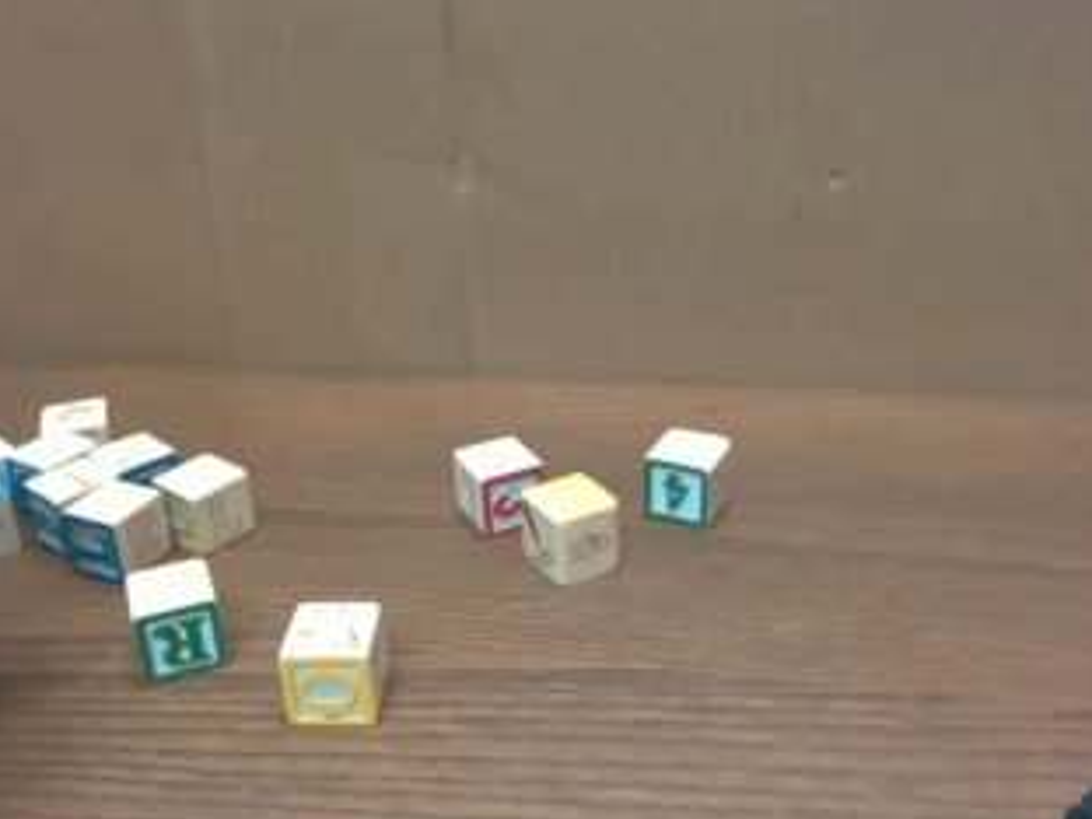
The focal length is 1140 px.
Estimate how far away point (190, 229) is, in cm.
65.3
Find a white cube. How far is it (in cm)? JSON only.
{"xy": [208, 484], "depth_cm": 48.5}
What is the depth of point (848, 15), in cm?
53.1
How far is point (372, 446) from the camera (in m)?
0.578
